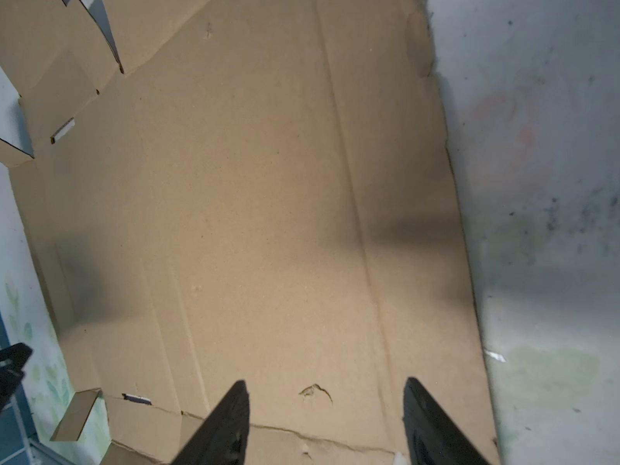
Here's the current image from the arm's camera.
Please report the distance between the lens and point 557,59. Measure in cm. Round it. Spell it out.
Answer: Ten centimetres.
From where the camera is, is point 43,298 the more distant one compared to point 213,86? Yes or no?
Answer: Yes.
Identify the one closer to the camera: point 112,290 or point 129,124.
Answer: Point 129,124.
